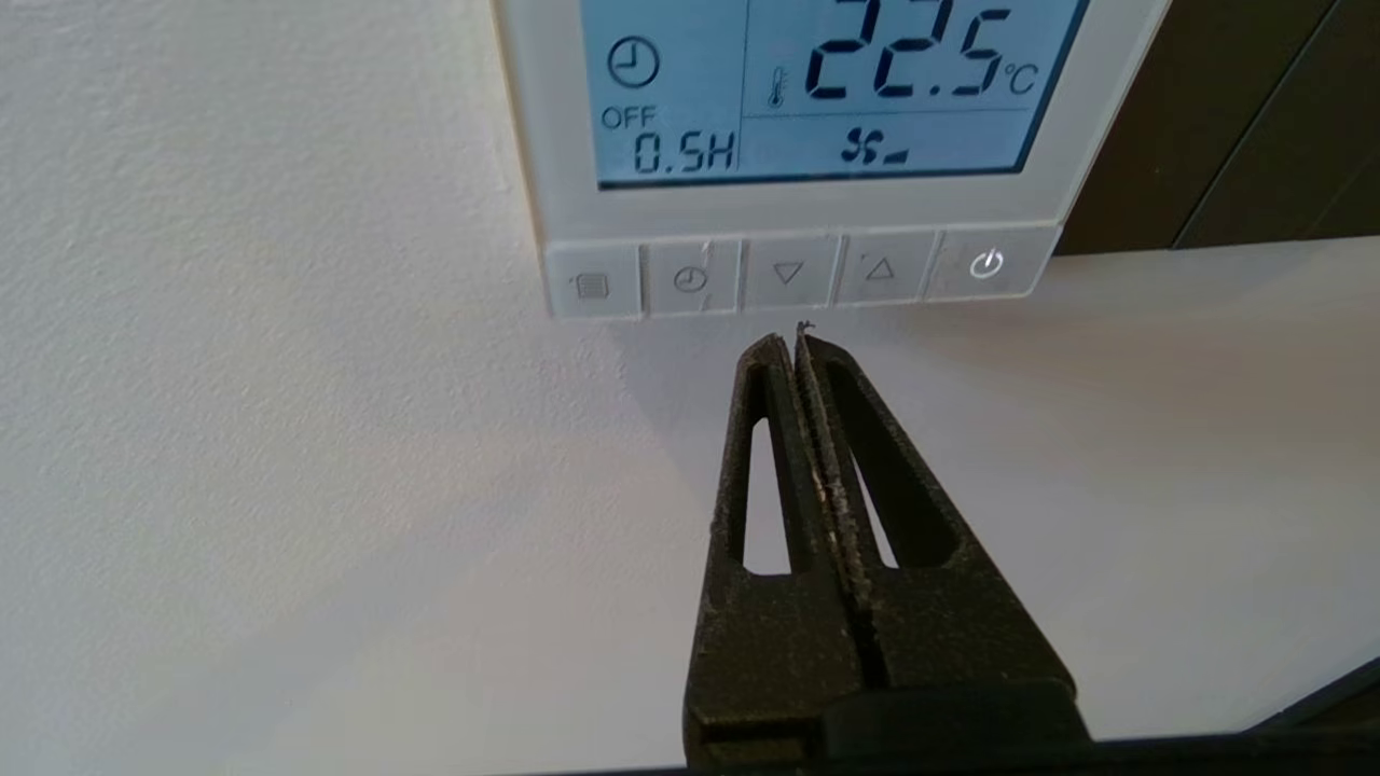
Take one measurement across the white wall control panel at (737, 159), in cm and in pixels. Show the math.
Real size: about 7.8 cm
Endpoints: (522, 159), (1093, 159)
Size in the image = 1093 - 522 = 571 px
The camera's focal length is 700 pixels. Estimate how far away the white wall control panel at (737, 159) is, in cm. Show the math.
Depth = focal length * real size / size in the image = 700 * 7.8 / 571 = 9.6 cm
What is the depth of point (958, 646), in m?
0.072
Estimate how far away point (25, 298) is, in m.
0.118
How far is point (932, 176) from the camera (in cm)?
9.5
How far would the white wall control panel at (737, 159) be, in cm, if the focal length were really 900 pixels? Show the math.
Depth = focal length * real size / size in the image = 900 * 7.8 / 571 = 12.3 cm
